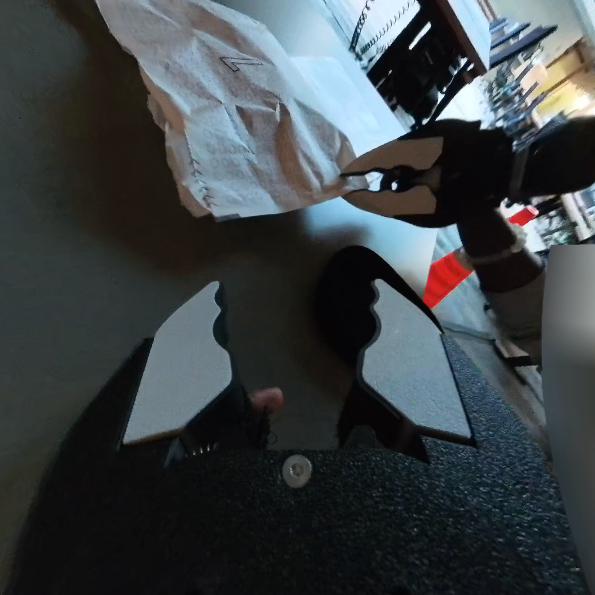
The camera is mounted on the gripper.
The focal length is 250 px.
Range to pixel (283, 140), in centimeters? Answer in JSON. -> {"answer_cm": 20.9}
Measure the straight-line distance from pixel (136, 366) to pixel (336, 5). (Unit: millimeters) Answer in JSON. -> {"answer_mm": 3798}
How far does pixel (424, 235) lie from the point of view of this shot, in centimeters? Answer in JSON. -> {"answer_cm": 39.7}
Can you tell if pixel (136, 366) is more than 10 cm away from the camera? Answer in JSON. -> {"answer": false}
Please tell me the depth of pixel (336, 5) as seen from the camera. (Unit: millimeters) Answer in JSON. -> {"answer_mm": 2474}
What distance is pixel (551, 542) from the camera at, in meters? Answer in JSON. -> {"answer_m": 0.043}
